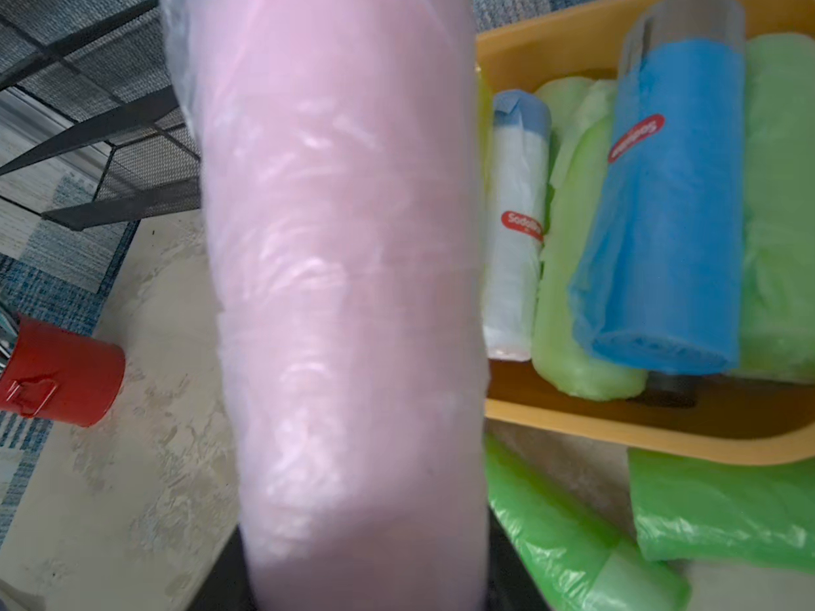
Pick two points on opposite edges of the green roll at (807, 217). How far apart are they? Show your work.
Physical size ≈ 14.1 cm
Edge pixels: (801, 382), (814, 40)
Apparent size = √((814 - 801)² + (382 - 40)²) = 342 px
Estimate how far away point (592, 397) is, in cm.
19.8
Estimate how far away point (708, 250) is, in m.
0.156
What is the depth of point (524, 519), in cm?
22.0
